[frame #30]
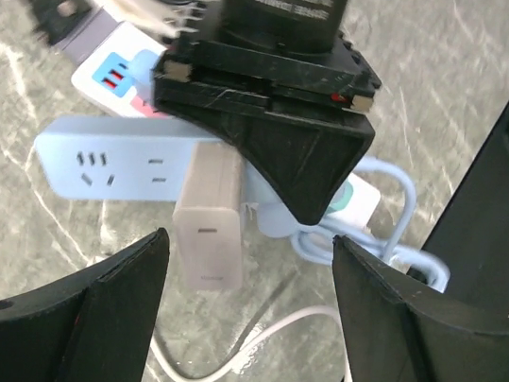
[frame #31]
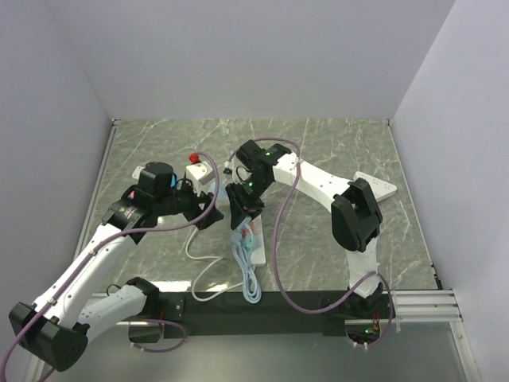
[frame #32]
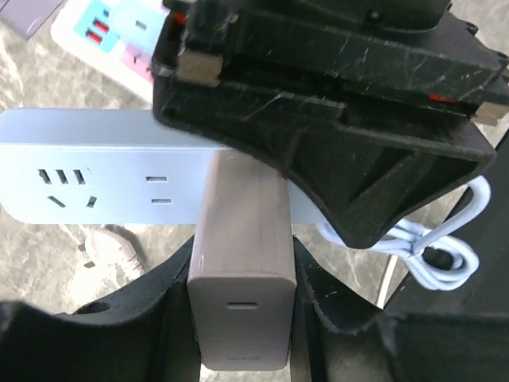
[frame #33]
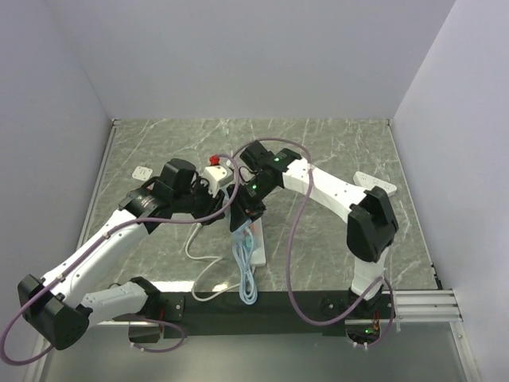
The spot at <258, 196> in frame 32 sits 12.2 cm from the camera.
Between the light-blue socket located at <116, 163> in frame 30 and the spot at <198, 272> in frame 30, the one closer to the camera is the spot at <198, 272> in frame 30.
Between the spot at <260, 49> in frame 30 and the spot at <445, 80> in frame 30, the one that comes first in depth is the spot at <260, 49> in frame 30.
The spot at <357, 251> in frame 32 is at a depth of 34.4 cm.
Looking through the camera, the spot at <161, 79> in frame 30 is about 14.9 cm away.
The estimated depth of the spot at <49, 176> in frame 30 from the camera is 20.7 cm.
